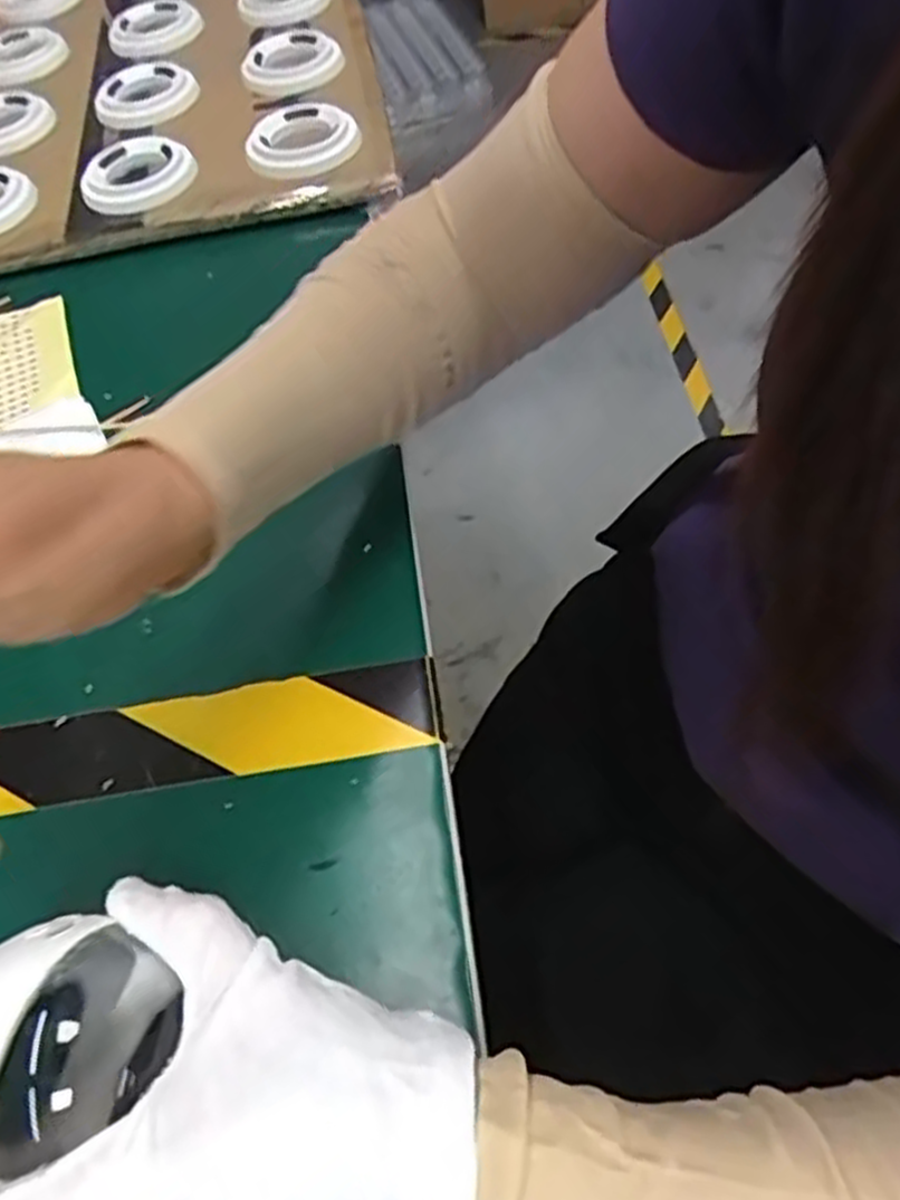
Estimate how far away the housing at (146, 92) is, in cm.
63.2
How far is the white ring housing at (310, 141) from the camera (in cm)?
56.4
